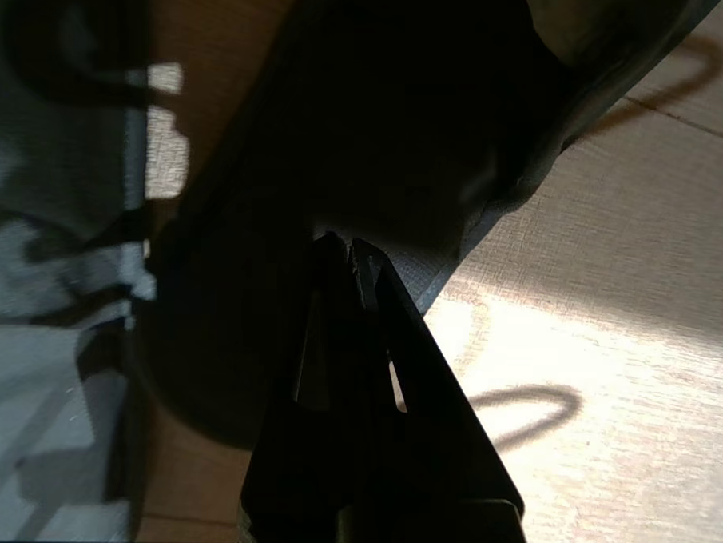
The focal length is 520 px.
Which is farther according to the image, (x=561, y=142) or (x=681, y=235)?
(x=681, y=235)

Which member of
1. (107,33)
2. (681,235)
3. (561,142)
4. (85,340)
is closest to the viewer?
(107,33)

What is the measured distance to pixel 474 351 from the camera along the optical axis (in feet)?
0.650

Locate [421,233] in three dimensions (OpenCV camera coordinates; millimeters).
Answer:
(18, -12, 166)

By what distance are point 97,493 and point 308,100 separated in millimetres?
146

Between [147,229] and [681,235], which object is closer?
[147,229]

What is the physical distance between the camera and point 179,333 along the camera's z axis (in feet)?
0.513

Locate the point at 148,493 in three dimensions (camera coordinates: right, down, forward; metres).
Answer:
(-0.075, 0.078, 0.173)

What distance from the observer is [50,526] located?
0.540ft

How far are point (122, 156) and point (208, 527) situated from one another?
140 mm

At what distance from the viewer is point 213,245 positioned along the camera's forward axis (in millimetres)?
151

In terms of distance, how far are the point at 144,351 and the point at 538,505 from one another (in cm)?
18.3

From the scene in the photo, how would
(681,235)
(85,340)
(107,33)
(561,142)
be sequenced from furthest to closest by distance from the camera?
(681,235) > (561,142) > (85,340) > (107,33)

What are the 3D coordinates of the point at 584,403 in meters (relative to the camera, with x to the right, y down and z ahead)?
(0.091, 0.054, 0.222)

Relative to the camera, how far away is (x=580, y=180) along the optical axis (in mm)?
187

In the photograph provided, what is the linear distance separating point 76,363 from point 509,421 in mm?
163

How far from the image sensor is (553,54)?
0.160 meters

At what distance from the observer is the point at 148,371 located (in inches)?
6.19

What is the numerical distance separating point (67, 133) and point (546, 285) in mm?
166

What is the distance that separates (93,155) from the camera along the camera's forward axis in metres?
0.132

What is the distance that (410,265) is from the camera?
16.5 centimetres

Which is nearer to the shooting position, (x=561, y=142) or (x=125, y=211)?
(x=125, y=211)
